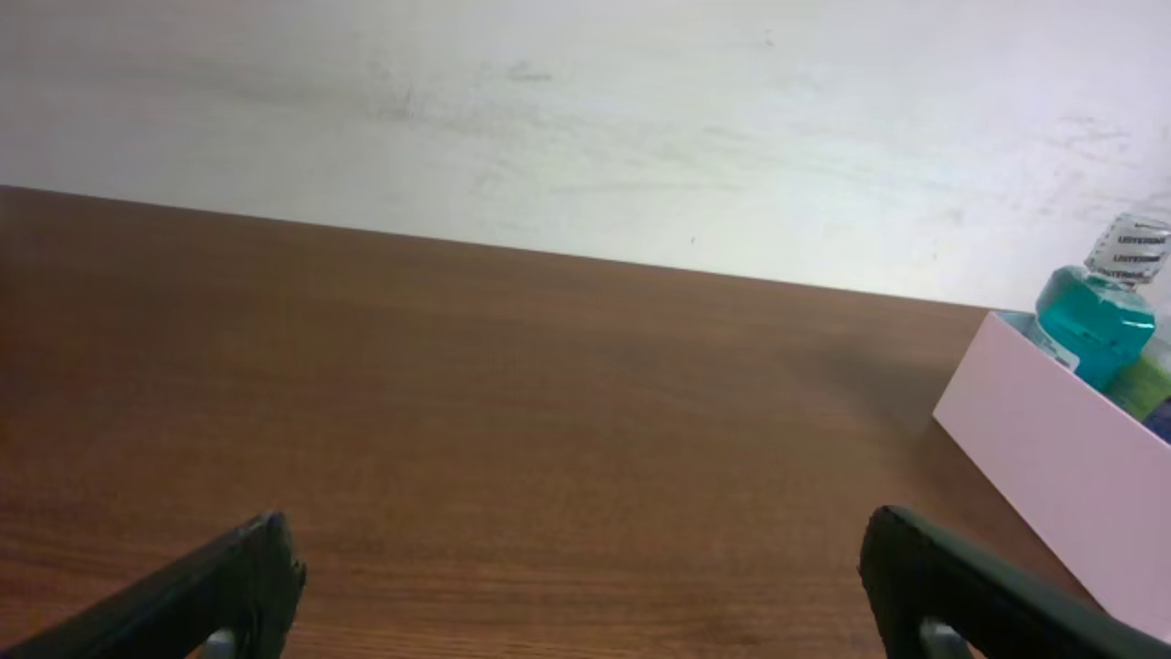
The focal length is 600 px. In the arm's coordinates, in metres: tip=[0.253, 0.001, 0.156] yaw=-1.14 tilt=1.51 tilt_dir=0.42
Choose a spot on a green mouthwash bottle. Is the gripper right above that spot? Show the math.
Green mouthwash bottle: pixel (1091, 330)
Spot straight below the gripper: below the picture
Error right in the picture ≈ 0.311 m
Error up in the picture ≈ 0.236 m
Picture right, in the arm's axes = (cos(yaw), sin(yaw)) = (cos(-1.14), sin(-1.14)) = (0.418, -0.909)
Picture up, in the arm's axes = (-sin(yaw), cos(yaw)) = (0.909, 0.418)
Move = error right * picture right + error up * picture up = 0.311 * (0.418, -0.909) + 0.236 * (0.909, 0.418) = (0.345, -0.184) m
Target = tip + move = (0.253, 0.001) + (0.345, -0.184) = (0.598, -0.183) m
Length of the move = sqrt(0.345^2 + (-0.184)^2) = 0.391 m
Lined up (within 0.02 m)? 0.391 >= 0.02, so no
